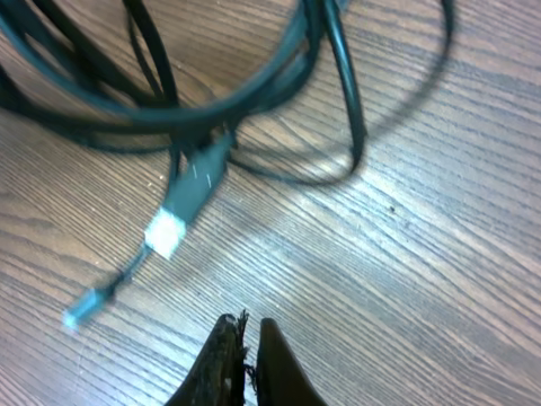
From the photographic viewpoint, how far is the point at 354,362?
0.250 m

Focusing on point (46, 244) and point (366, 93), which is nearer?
point (366, 93)

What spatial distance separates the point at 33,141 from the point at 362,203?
268mm

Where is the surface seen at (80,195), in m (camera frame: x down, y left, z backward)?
(-0.006, 0.151, -0.284)

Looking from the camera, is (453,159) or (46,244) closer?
(453,159)

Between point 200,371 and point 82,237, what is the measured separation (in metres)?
0.255

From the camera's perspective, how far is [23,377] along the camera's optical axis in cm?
27.9

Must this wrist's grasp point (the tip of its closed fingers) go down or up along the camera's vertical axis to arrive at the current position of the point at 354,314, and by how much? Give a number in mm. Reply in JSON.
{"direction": "down", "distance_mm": 42}

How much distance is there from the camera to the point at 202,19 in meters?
0.282

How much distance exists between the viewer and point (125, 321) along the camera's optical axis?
27.2cm

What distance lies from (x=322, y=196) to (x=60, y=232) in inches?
8.18

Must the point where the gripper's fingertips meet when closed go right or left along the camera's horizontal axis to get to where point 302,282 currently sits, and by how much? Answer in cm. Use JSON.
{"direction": "right", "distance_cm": 2.6}

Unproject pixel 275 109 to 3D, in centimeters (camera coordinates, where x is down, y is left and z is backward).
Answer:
(-6.9, -0.4, -27.0)

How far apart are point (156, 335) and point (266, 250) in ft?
0.342

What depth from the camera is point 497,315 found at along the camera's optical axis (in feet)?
0.792

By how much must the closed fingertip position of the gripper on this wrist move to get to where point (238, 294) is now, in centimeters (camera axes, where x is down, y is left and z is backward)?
(3.2, 1.9, -16.8)

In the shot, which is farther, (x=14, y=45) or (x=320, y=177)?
(x=14, y=45)

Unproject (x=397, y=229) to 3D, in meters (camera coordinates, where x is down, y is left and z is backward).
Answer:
(0.018, -0.086, -0.253)

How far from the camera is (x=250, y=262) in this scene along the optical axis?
0.264 meters

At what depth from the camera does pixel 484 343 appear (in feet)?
0.792

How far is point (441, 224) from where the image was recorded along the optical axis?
0.250 metres

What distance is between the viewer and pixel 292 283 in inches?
10.20

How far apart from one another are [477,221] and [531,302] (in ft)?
0.198

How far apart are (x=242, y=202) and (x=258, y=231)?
0.024 m

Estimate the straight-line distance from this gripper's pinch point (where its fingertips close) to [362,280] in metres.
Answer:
0.173
